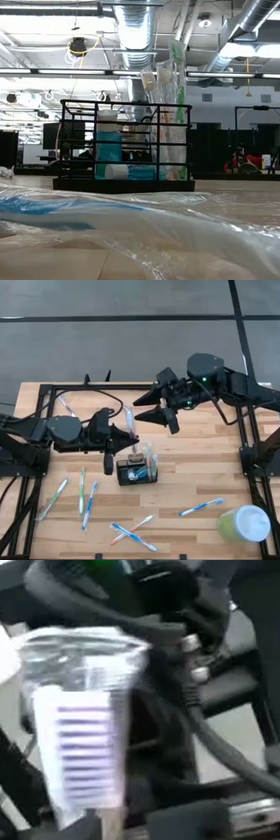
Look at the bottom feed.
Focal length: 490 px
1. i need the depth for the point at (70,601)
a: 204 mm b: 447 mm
a: 204 mm
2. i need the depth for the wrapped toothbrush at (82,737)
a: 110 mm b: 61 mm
a: 110 mm
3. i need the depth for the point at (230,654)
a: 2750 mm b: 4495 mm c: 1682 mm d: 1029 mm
d: 1029 mm
